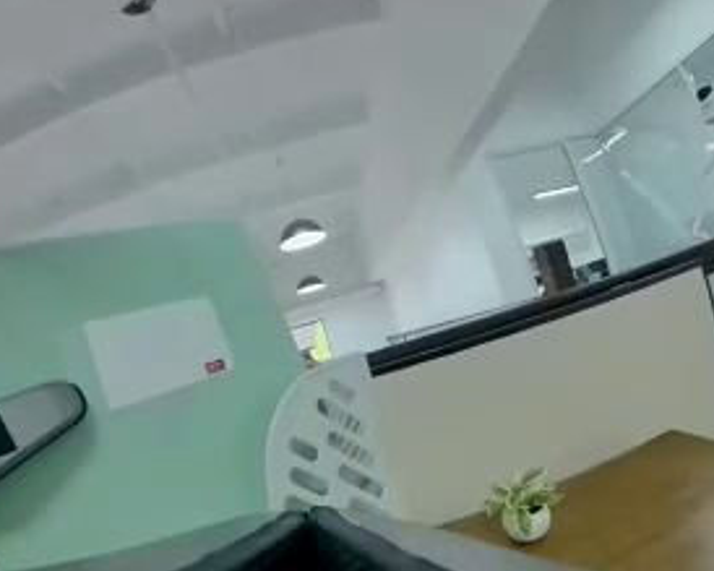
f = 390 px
**How far would I have to move to get from the folder at (113, 397) to the file holder at (334, 434) in a straight line?
(a) 0.14 metres
(b) 0.20 metres**
a

**distance from pixel (538, 444) to pixel (131, 1)?
(a) 1.04 metres
(b) 2.27 metres
(c) 0.48 metres**
b

**How far does the camera sit from pixel (131, 1)?
(a) 2.34 metres
(b) 1.47 metres**
b

**Of the file holder at (334, 434) and the folder at (113, 397), which has the smaller depth?
(a) the folder
(b) the file holder**
a

**So how far is pixel (128, 50) from pixel (63, 136)?
(a) 1.15 metres
(b) 0.70 metres**
a

**Depth estimate for pixel (128, 50), please.
(a) 0.85 metres
(b) 1.23 metres
(c) 1.76 metres
(d) 2.52 metres**
d

**How far back from pixel (629, 84) is pixel (564, 228) along the optical axis?
(a) 4.04 metres
(b) 1.13 metres
(c) 0.59 metres
(d) 2.13 metres**
b

**How far back from the lens is pixel (538, 444)?
(a) 0.61 metres
(b) 1.29 metres**
a

